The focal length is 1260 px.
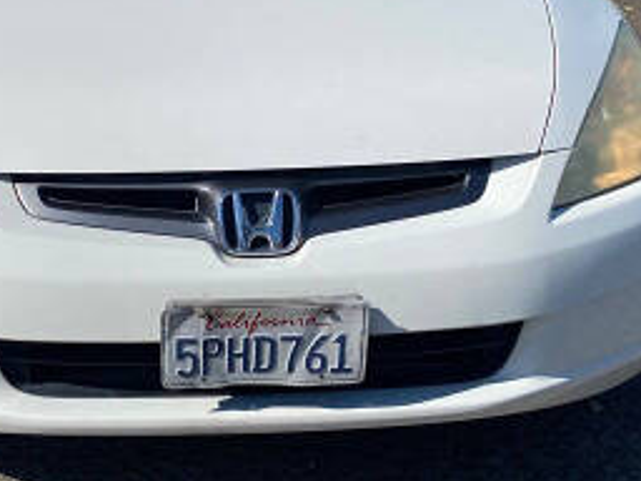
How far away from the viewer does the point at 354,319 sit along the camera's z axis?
7.01ft

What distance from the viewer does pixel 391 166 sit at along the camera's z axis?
2.18 metres

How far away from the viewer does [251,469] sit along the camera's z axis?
260 cm

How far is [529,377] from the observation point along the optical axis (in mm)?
2301

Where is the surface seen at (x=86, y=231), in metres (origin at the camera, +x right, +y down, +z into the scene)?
(-0.39, -0.01, 2.09)

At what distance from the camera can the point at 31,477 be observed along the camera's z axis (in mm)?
2544

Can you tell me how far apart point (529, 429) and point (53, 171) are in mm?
1239

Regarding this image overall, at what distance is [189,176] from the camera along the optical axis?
6.93 feet

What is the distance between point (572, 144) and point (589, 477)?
2.36 ft

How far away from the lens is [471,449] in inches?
106

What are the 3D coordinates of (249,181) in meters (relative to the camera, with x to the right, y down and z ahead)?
(-0.12, -0.10, 2.13)

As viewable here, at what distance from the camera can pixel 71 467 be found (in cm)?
258

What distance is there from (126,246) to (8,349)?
0.29 m

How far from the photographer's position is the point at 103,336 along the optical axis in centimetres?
208

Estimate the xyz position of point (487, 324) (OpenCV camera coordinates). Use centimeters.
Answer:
(28, 14, 220)
